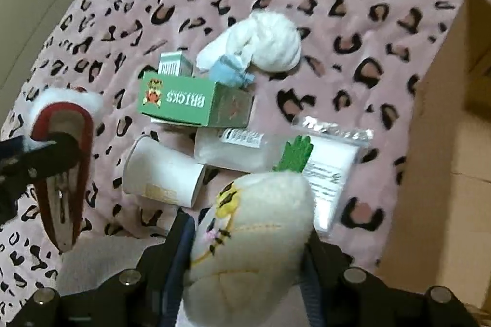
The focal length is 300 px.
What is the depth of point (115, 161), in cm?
37.9
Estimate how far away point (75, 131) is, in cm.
17.0
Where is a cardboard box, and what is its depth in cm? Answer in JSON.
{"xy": [184, 101], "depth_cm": 25.7}
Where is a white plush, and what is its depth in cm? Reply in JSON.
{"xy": [253, 235], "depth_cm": 9.1}
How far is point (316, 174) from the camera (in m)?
0.278
